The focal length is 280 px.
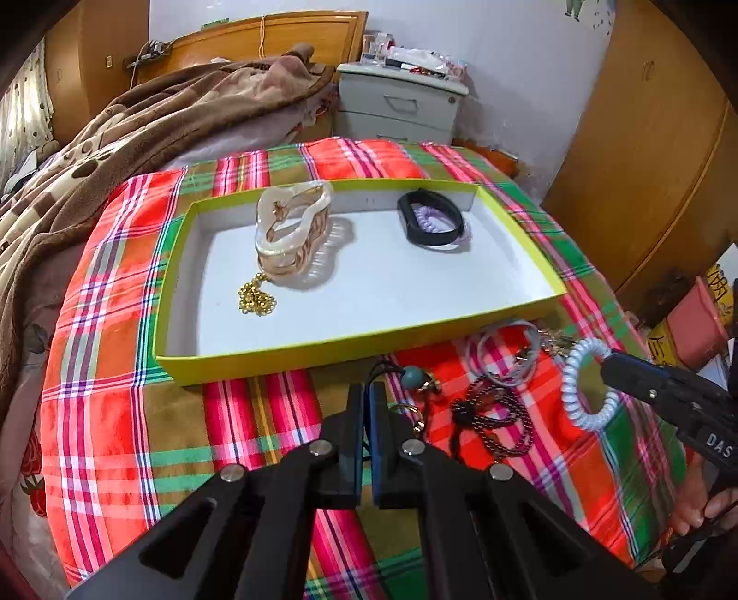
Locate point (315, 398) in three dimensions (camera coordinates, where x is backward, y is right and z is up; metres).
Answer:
(-0.153, -0.028, -0.046)

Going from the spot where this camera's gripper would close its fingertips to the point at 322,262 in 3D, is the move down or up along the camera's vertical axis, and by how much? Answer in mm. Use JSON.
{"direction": "up", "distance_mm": 76}

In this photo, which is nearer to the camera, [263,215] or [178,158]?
[263,215]

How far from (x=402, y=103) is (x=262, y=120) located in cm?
46.1

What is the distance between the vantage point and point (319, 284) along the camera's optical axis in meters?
0.195

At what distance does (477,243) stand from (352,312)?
14.6cm

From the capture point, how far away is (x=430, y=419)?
0.153 meters

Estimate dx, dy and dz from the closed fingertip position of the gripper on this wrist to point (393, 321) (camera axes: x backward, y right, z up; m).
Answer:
(-0.054, 0.018, 0.032)

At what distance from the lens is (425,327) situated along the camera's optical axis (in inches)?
5.92

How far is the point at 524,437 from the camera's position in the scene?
147 millimetres

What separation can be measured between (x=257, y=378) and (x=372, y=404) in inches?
3.25

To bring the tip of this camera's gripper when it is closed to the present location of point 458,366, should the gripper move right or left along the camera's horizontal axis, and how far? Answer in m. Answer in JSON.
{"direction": "right", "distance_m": 0.061}

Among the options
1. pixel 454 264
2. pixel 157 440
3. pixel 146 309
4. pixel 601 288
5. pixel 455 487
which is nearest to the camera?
pixel 455 487

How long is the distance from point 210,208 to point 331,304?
0.459 ft

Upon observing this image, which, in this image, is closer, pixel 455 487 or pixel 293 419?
pixel 455 487

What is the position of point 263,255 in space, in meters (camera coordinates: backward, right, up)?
(-0.168, -0.065, 0.039)

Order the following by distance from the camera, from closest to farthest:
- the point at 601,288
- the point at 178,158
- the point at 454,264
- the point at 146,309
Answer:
the point at 146,309
the point at 454,264
the point at 601,288
the point at 178,158

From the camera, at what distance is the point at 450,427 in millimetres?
152

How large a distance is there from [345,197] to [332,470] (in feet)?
0.734

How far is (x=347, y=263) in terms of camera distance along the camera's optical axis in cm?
20.9

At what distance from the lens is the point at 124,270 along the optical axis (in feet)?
0.603

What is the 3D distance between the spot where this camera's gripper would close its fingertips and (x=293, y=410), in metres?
0.047

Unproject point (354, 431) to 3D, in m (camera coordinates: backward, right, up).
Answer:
(-0.089, -0.004, -0.038)

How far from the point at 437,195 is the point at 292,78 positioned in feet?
2.393

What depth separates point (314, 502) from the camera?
0.207 feet

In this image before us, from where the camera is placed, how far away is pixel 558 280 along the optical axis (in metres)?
0.186
